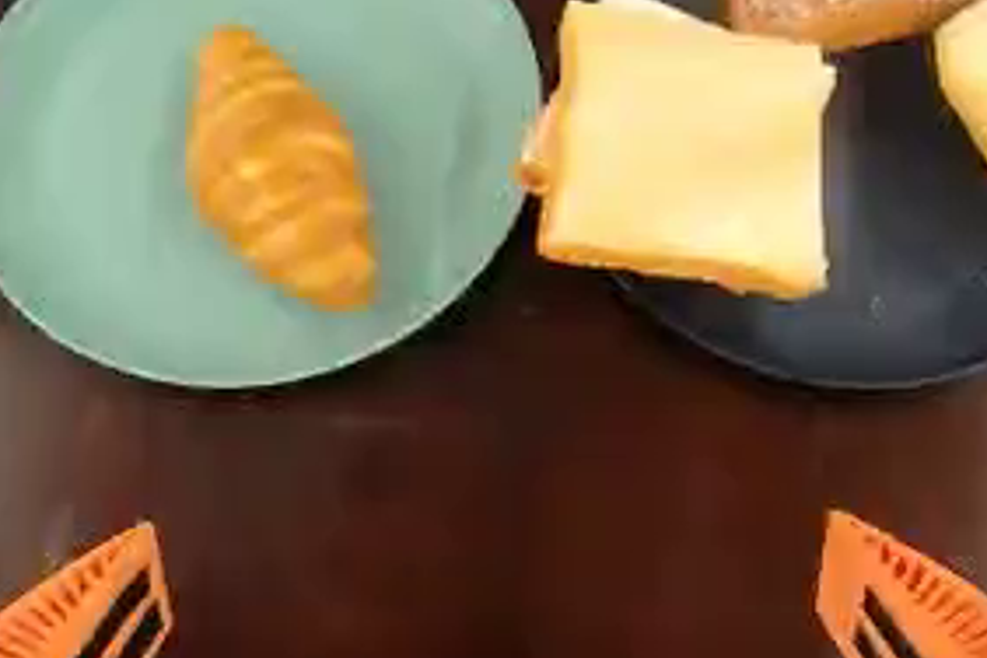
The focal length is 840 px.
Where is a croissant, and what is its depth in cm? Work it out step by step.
Location: (281, 169)
Edge pixels: (193, 90), (377, 273)
Apparent size = √((377 − 193)² + (273 − 90)²) = 260 px
Real size ≈ 11.0 cm
Distance = focal length × real size ÷ apparent size = 840 × 11.0 ÷ 260 = 35.5 cm
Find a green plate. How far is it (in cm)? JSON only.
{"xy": [71, 211], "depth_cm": 36.8}
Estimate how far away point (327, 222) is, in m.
0.33
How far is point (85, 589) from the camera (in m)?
0.15
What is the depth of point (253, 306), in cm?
35.3
